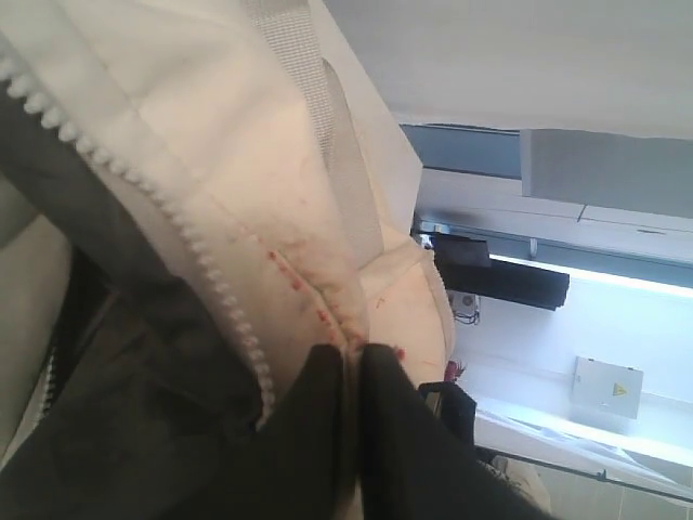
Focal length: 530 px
[request] Which is further into the scene, the spot at <541, 183> or the spot at <478, 22>?
[reply] The spot at <541, 183>.
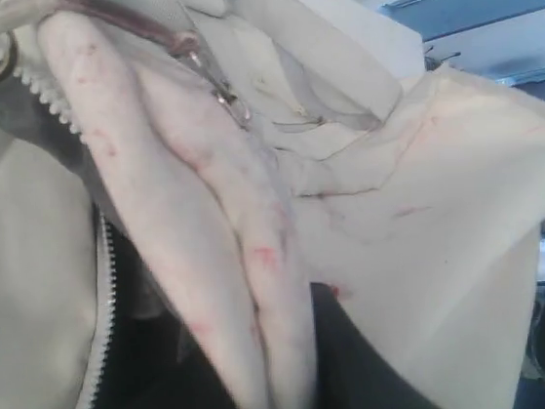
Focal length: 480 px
[request] Which is further into the scene, the spot at <373, 378> or the spot at <398, 69>?
[reply] The spot at <398, 69>.
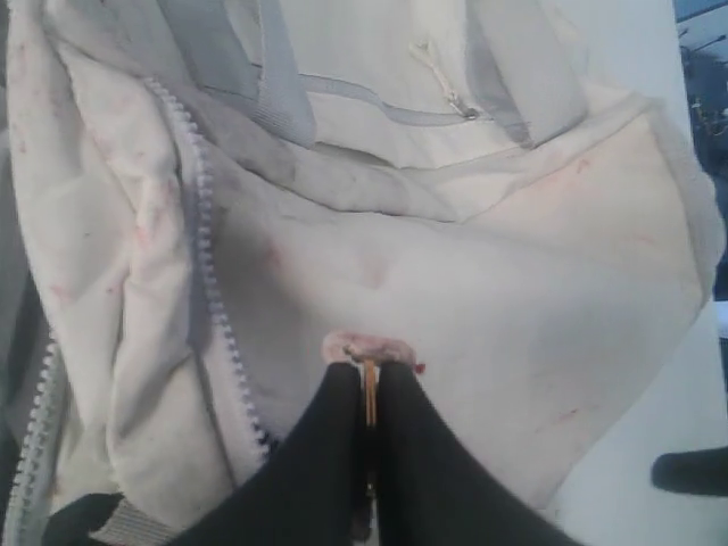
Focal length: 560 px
[request] Which is further into the scene, the spot at <654, 19> or the spot at <334, 388>?
[reply] The spot at <654, 19>.
